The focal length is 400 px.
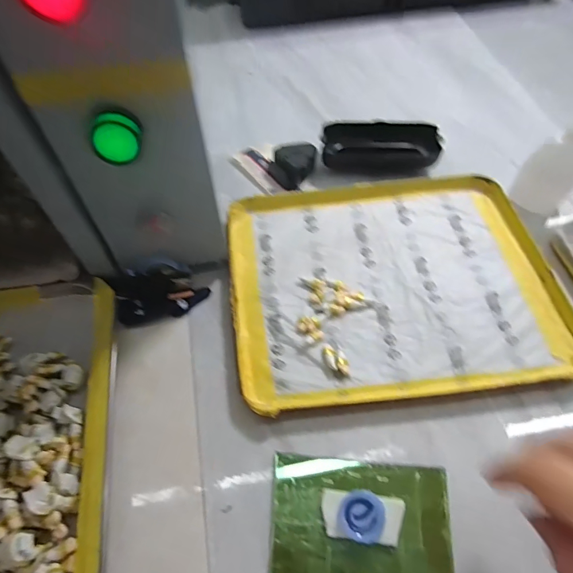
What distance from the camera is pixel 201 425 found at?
268 millimetres

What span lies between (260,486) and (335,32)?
57.0cm

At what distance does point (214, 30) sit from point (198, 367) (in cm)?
49.0

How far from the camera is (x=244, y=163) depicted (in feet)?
1.363

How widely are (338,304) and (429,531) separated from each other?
0.160 meters

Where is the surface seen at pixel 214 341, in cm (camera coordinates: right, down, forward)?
(-5.5, 4.3, 30.5)

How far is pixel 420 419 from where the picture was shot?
10.72 inches

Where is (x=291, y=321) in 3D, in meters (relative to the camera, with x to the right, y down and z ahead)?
(0.004, 0.028, 0.310)

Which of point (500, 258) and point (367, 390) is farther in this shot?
point (500, 258)

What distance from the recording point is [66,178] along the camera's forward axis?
247 millimetres

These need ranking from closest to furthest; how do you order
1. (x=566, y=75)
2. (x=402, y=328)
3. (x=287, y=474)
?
(x=287, y=474), (x=402, y=328), (x=566, y=75)

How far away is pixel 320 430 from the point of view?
0.878ft

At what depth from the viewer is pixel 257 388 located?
0.906ft

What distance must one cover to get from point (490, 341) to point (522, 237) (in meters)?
0.104

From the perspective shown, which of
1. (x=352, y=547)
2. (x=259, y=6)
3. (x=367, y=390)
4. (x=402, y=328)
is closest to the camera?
(x=352, y=547)

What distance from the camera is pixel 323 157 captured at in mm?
406

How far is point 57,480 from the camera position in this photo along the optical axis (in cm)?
23.2

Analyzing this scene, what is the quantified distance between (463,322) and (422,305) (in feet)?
0.102

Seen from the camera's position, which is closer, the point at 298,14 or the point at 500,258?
the point at 500,258

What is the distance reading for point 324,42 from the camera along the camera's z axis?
553 millimetres

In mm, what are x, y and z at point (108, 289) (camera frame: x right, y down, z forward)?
(-139, 3, 307)

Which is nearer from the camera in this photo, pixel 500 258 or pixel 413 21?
pixel 500 258

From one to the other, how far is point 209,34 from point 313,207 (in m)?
0.343
